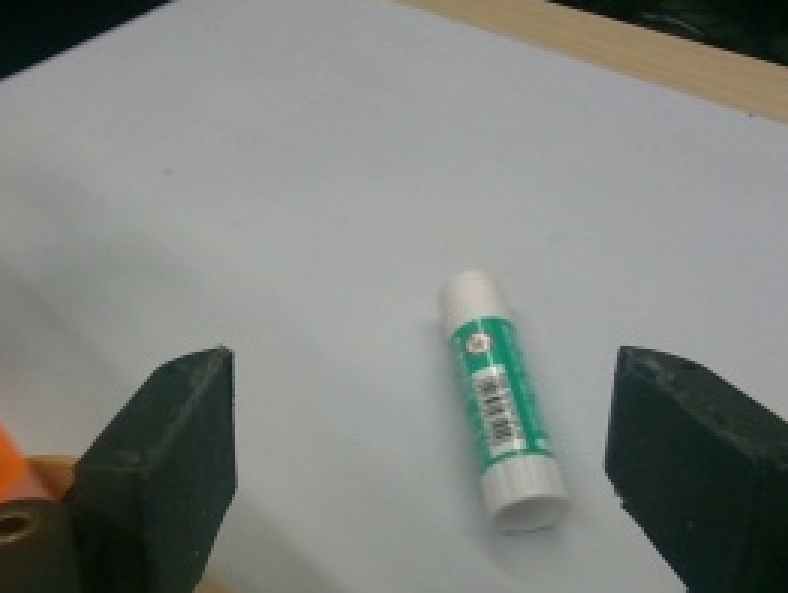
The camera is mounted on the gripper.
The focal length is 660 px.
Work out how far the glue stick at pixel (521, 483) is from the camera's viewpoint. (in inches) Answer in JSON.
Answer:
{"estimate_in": 7.5}
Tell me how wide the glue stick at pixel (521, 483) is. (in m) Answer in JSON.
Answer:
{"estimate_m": 0.022}
